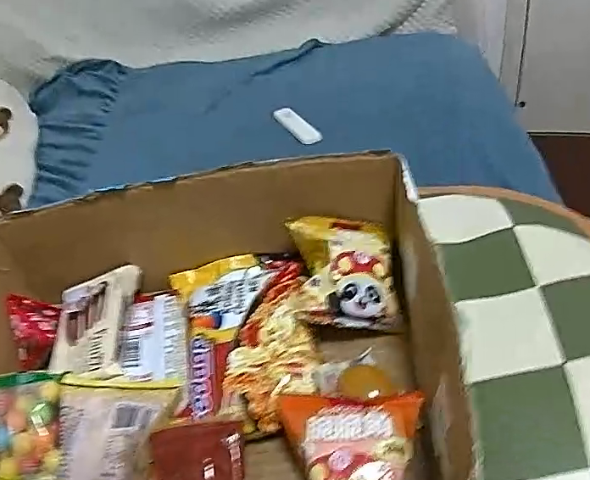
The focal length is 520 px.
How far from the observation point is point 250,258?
0.410m

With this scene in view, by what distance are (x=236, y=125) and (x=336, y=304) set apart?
3.130 feet

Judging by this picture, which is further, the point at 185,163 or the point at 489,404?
the point at 185,163

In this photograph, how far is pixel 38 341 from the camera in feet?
1.231

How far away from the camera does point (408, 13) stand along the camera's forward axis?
4.708 ft

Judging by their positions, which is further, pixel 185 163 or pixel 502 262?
pixel 185 163

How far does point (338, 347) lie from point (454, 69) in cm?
115.1

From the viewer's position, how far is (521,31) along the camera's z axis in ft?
5.138

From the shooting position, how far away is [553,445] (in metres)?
0.262

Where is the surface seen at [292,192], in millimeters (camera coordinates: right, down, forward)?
(-2, -34, 376)

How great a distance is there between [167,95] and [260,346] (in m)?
1.189

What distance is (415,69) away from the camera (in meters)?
1.309

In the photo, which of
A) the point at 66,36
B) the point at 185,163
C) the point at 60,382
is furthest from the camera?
the point at 66,36

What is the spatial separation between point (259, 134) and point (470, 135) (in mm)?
466

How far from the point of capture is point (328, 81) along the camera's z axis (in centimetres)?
131.0

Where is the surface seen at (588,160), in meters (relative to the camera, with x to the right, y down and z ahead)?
(1.070, -0.347, 1.719)

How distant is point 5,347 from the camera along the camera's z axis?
0.374 m

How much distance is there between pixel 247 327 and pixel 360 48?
1.259m

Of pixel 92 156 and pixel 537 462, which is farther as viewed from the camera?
pixel 92 156

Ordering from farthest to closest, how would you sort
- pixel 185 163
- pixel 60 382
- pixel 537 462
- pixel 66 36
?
pixel 66 36
pixel 185 163
pixel 60 382
pixel 537 462

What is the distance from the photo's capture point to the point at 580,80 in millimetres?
1679

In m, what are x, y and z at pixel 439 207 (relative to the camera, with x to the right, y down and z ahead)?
(0.129, -0.033, 0.463)

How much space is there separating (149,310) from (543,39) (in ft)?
5.595
